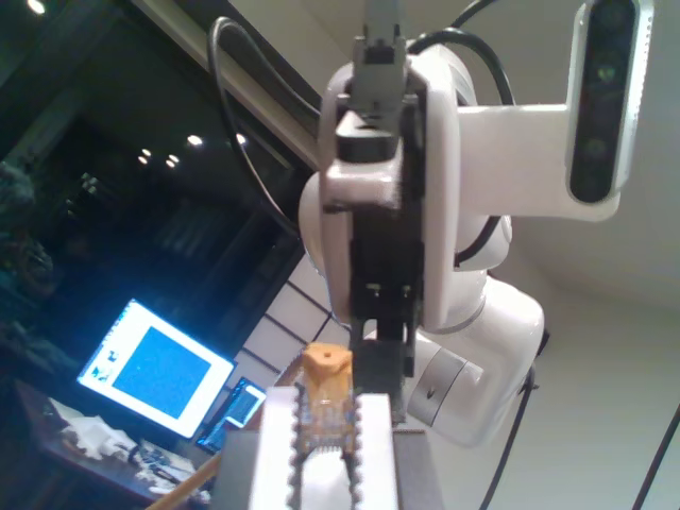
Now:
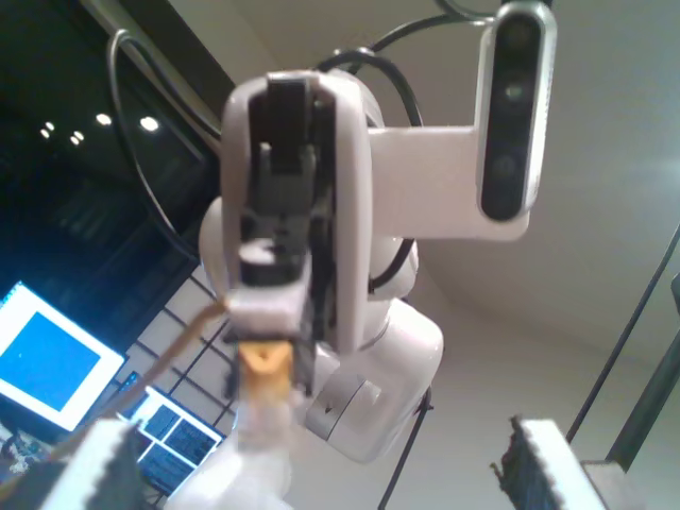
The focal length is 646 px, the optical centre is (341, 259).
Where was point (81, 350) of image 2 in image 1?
[193, 359]
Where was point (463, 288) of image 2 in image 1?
[564, 272]
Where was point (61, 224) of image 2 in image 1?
[164, 243]
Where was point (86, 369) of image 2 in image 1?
[199, 377]
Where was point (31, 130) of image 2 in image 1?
[129, 158]
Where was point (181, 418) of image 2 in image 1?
hidden
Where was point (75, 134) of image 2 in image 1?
[171, 157]
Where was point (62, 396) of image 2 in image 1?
[178, 405]
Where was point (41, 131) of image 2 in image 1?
[139, 158]
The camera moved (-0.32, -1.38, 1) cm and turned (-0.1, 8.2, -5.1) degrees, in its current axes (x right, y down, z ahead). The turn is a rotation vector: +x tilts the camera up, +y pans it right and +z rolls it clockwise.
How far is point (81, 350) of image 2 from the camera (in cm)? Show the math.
Same point in image 1: (193, 359)
Lens distortion: small
Without the rotation = (193, 359) rotated by (0.1, -8.2, 5.1) degrees = (83, 344)
Parallax in y = 344 − 350 = -6 px, too small to triangulate
Depth by eye ≈ 203.0 cm
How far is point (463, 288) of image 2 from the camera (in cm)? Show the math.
Same point in image 1: (564, 272)
Lens distortion: small
Without the rotation = (564, 272) rotated by (0.1, -8.2, 5.1) degrees = (463, 285)
Parallax in y = 285 − 288 = -3 px, too small to triangulate
Depth by eye ≈ 317.3 cm
